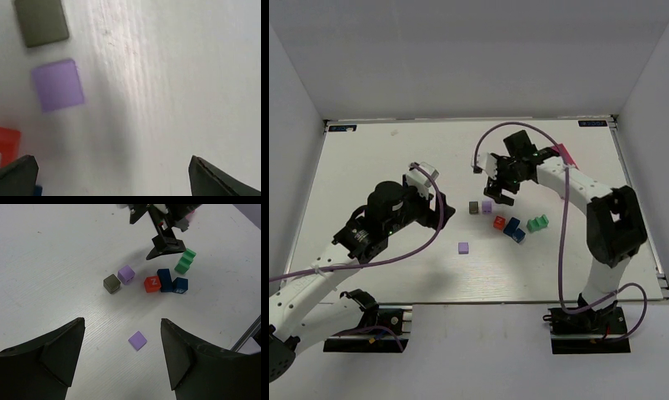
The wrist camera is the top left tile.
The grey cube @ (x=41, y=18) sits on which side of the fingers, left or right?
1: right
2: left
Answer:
2
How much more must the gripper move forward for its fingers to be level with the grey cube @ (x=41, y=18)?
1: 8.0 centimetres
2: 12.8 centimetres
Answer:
1
